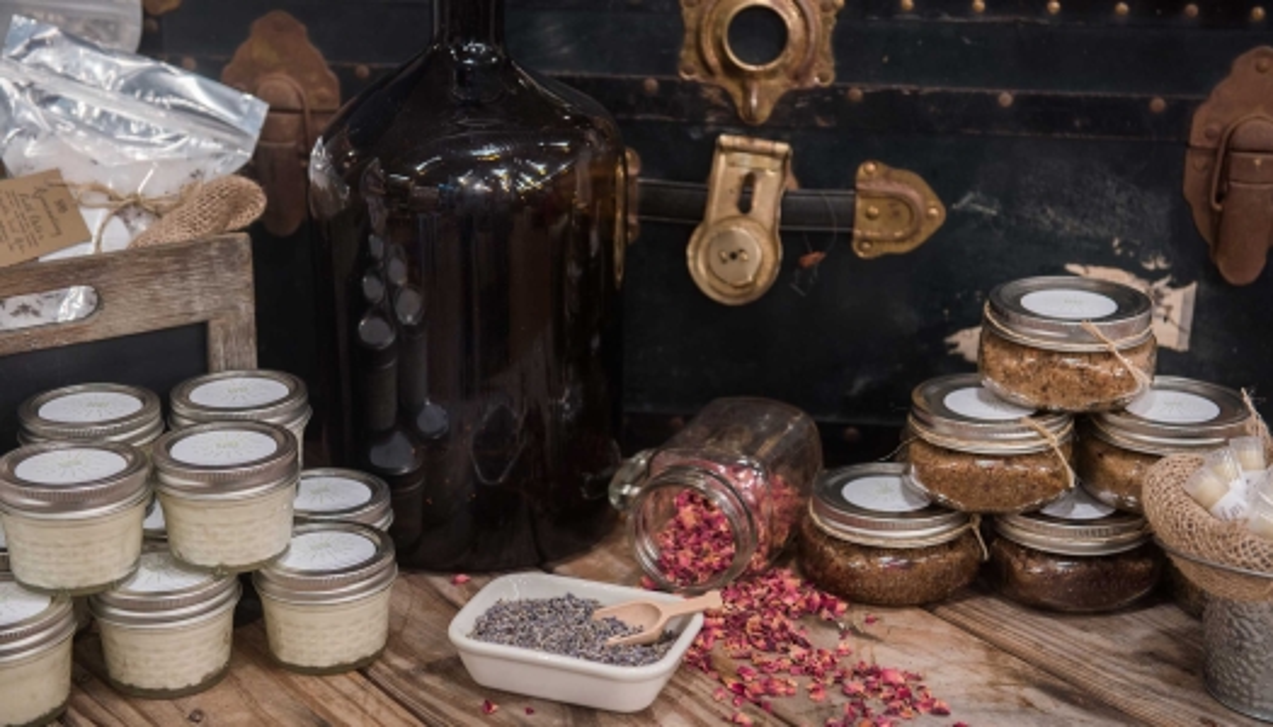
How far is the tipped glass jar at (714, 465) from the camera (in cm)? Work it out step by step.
Edge pixels: (608, 489), (811, 489)
Real span ≈ 18.8 cm
Span in pixels = 811 - 608 = 203 px
Focal length ≈ 1520 px
Distance = focal length · real span / span in pixels = 1520 · 18.8 / 203 = 140.8 cm
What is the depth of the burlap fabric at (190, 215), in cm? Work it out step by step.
Edge pixels: (135, 237), (266, 204)
Real span ≈ 12.6 cm
Span in pixels = √((266 - 135)² + (237 - 204)²) = 135 px
Distance = focal length · real span / span in pixels = 1520 · 12.6 / 135 = 141.9 cm
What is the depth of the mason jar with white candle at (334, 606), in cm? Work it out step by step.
Edge pixels: (324, 521), (324, 672)
Real span ≈ 12.3 cm
Span in pixels = 672 - 521 = 151 px
Distance = focal length · real span / span in pixels = 1520 · 12.3 / 151 = 123.8 cm
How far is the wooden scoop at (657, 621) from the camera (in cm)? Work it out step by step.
Edge pixels: (593, 618), (723, 602)
Real span ≈ 10.7 cm
Span in pixels = √((723 - 593)² + (618 - 602)²) = 131 px
Distance = focal length · real span / span in pixels = 1520 · 10.7 / 131 = 124.2 cm
